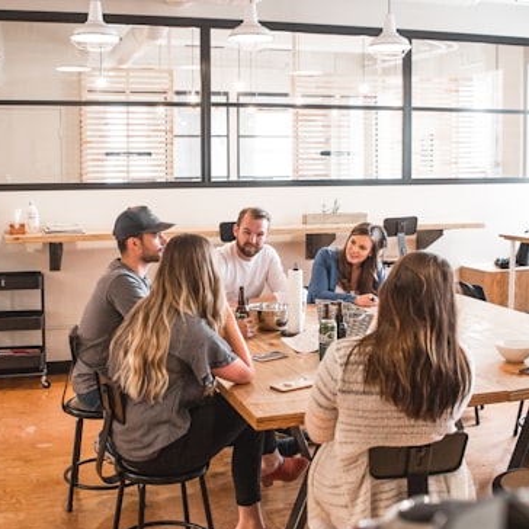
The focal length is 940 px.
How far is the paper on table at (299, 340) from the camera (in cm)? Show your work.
Endpoints: (280, 339), (318, 339)
Actual size ≈ 15.0 cm
Size in pixels = 318 - 280 = 38 px
Depth = focal length * actual size / size in pixels = 940 * 15.0 / 38 = 371.1 cm
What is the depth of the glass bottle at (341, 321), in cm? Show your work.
Endpoints: (339, 302), (342, 338)
Actual size ≈ 14.4 cm
Size in pixels = sqrt((342 - 339)^2 + (338 - 302)^2) = 36 px
Depth = focal length * actual size / size in pixels = 940 * 14.4 / 36 = 376.0 cm
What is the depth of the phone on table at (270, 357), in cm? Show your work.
Endpoints: (253, 360), (286, 353)
Actual size ≈ 12.7 cm
Size in pixels = sqrt((286 - 253)^2 + (360 - 353)^2) = 34 px
Depth = focal length * actual size / size in pixels = 940 * 12.7 / 34 = 351.1 cm
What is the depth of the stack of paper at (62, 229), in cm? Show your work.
Endpoints: (44, 228), (83, 228)
Actual size ≈ 26.9 cm
Size in pixels = 83 - 44 = 39 px
Depth = focal length * actual size / size in pixels = 940 * 26.9 / 39 = 648.4 cm
